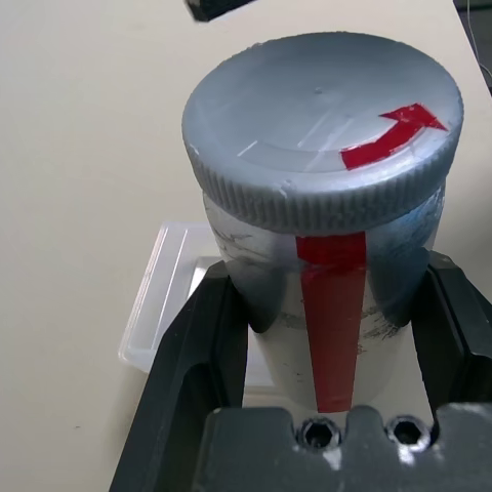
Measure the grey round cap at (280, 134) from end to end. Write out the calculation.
True size ≈ 4.7 cm
Opposite edges: (183, 134), (459, 134)
Apparent size = 459 − 183 = 276 px
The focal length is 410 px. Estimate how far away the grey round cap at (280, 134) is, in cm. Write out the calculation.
Depth = focal length × true size ÷ apparent size = 410 × 4.7 ÷ 276 = 7.0 cm
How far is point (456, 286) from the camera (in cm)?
9.5
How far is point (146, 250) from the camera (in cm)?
28.4
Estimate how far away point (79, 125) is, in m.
0.376
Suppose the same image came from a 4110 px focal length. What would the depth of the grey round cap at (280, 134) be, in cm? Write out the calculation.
Depth = focal length × true size ÷ apparent size = 4110 × 4.7 ÷ 276 = 70.0 cm
